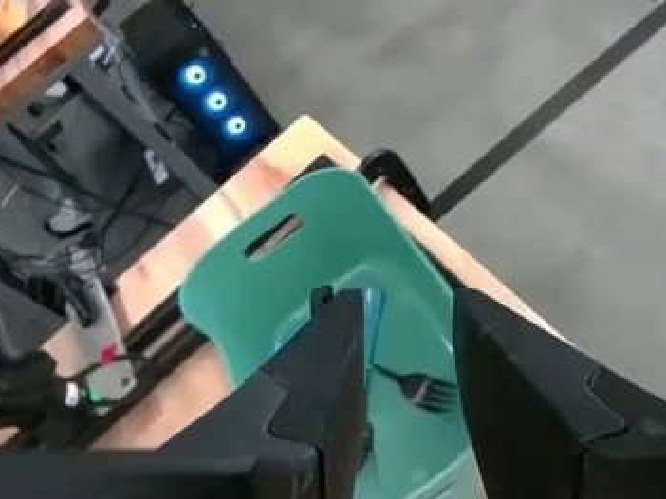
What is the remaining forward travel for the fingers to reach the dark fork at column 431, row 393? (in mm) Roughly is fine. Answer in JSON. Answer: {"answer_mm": 309}
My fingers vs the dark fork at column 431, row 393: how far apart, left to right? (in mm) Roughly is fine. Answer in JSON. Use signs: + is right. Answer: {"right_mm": 43}
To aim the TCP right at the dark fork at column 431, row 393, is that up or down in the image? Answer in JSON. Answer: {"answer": "down"}
